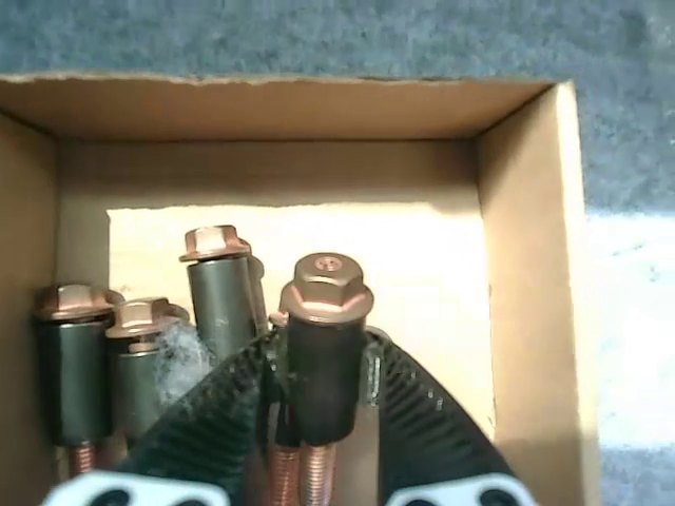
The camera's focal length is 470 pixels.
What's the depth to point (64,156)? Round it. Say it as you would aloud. fifteen centimetres
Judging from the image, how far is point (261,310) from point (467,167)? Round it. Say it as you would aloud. nine centimetres
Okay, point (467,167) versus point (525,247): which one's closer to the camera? point (525,247)
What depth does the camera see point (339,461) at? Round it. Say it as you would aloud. sixteen centimetres
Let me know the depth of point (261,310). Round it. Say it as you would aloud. fifteen centimetres
